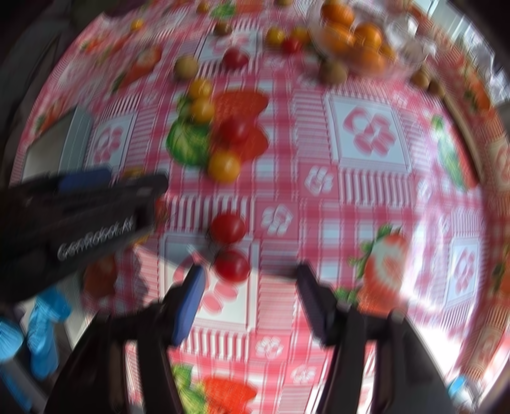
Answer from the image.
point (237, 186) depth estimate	14 centimeters
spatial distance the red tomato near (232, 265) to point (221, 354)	8 centimeters
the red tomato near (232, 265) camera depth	11 centimeters
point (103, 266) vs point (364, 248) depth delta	3 centimeters
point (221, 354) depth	13 centimeters
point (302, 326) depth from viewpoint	12 centimeters
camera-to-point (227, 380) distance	12 centimeters
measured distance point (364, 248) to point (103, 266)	22 centimeters
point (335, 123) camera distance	13 centimeters
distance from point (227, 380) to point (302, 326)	8 centimeters
